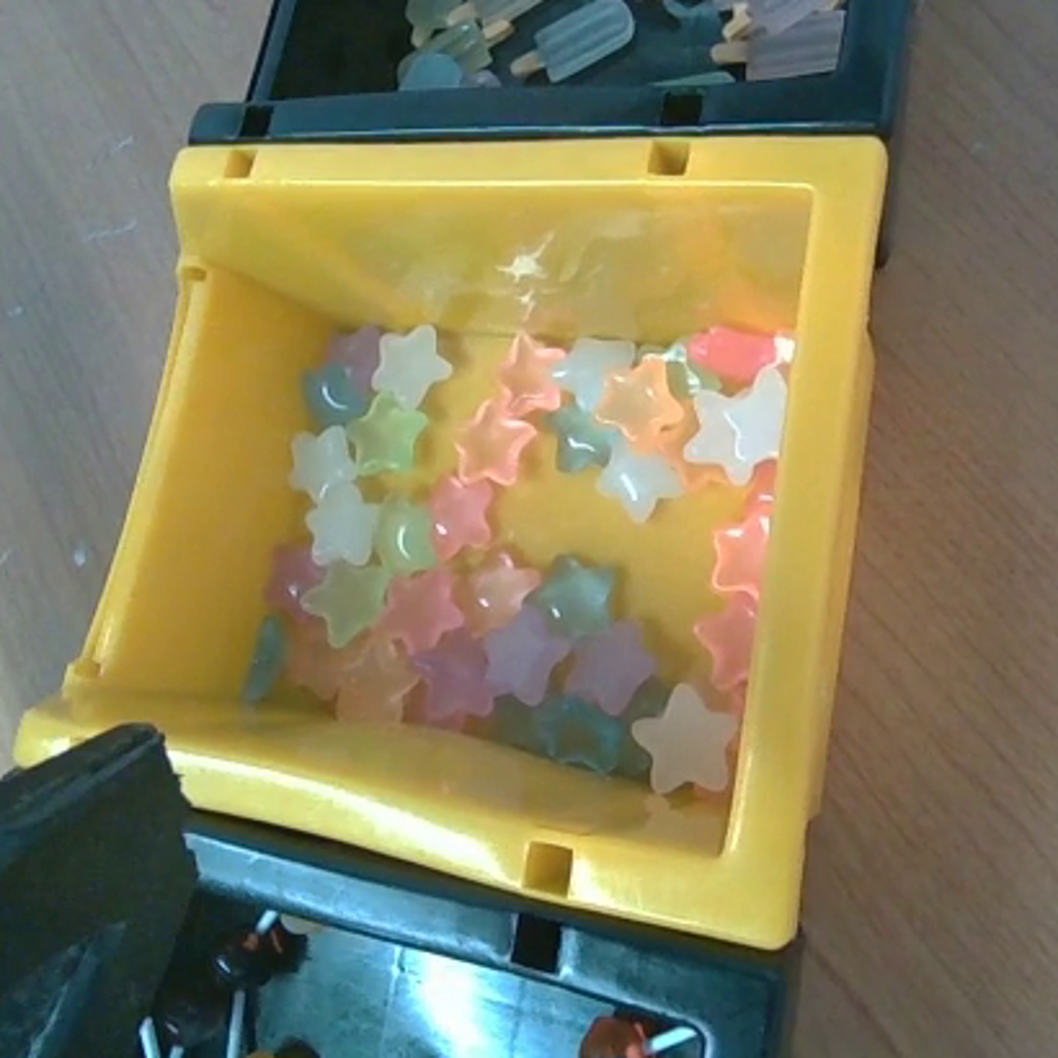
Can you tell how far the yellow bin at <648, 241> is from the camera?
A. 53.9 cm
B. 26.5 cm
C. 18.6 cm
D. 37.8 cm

C

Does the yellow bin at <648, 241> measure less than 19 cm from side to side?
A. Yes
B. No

A

